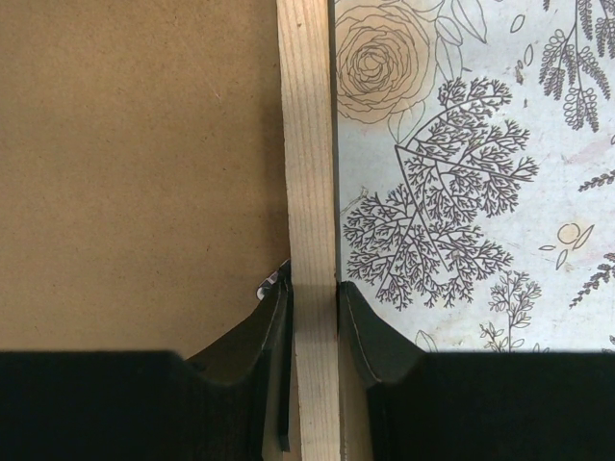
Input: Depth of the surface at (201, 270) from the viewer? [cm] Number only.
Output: 15.5
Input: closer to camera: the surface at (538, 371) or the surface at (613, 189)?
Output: surface at (538, 371)
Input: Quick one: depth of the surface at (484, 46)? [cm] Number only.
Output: 12.9
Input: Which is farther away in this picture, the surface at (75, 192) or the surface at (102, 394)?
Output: surface at (75, 192)
